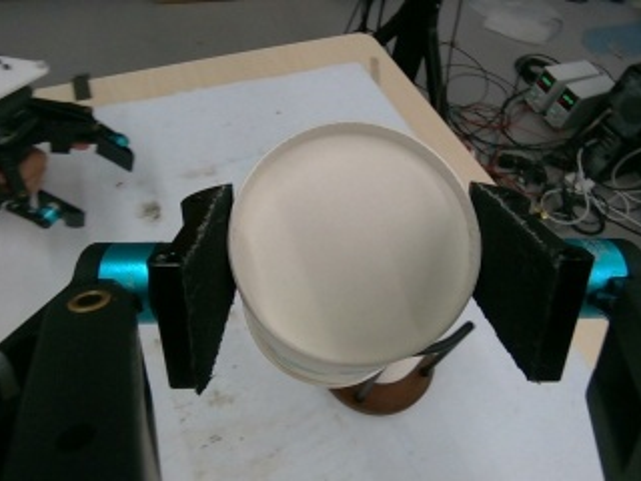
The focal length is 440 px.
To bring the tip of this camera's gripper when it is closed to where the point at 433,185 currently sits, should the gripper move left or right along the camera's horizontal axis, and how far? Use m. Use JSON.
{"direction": "right", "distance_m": 0.019}

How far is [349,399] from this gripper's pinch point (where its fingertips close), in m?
0.28

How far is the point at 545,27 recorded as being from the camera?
2.03 metres

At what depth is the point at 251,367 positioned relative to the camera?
37.9 centimetres

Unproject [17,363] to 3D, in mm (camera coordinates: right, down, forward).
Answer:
(-47, 19, 67)

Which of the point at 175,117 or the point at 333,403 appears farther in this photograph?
the point at 175,117

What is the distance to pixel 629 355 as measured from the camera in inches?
2.57

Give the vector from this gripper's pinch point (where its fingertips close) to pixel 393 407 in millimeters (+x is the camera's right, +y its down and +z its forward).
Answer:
(53, 134, 252)

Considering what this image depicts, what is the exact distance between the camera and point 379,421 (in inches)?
14.43

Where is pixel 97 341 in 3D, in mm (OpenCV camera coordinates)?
(-32, 14, 61)

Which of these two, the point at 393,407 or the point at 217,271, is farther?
the point at 393,407

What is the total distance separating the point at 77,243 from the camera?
0.43m

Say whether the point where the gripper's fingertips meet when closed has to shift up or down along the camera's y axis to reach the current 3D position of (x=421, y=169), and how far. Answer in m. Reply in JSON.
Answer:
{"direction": "up", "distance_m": 0.023}

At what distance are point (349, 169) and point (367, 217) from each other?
0.49 inches

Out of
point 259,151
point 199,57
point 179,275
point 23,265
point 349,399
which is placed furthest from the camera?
point 199,57

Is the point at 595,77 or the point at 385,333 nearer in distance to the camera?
the point at 385,333

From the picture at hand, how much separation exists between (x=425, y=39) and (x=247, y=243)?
145.3cm

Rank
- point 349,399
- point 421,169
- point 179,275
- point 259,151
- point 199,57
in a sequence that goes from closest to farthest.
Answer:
point 179,275
point 421,169
point 349,399
point 259,151
point 199,57

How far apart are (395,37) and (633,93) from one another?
2.377 feet

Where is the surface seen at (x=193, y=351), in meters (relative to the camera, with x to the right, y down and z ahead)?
(-0.023, 0.020, 0.080)

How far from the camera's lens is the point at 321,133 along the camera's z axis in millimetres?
103

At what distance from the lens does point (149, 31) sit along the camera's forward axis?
1607 mm

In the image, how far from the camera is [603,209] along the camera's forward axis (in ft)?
4.59

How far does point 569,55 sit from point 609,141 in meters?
0.78

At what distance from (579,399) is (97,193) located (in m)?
0.52

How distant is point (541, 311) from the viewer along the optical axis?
0.08 metres
